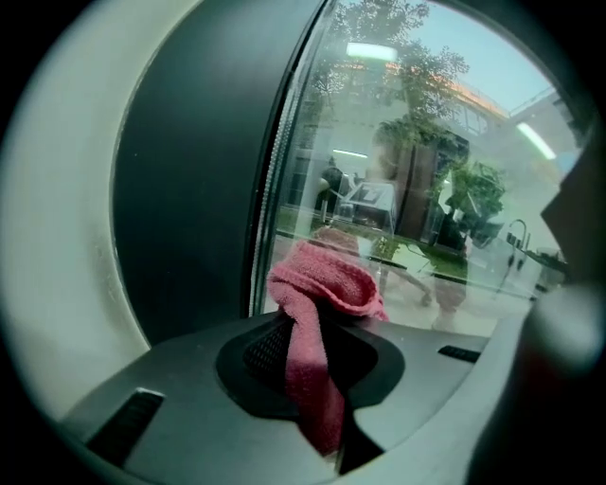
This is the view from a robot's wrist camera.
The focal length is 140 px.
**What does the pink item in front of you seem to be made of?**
It seems to be made of soft, fluffy towel-like fabric.

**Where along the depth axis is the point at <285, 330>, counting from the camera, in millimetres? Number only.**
80

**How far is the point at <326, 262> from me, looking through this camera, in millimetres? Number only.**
102

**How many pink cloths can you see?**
Just one

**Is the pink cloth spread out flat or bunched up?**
Bunched up

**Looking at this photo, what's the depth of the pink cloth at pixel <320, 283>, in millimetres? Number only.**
97

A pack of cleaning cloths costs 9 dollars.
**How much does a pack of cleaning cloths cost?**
A pack of cleaning cloths costs 9 dollars.

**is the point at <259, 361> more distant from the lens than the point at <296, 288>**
no

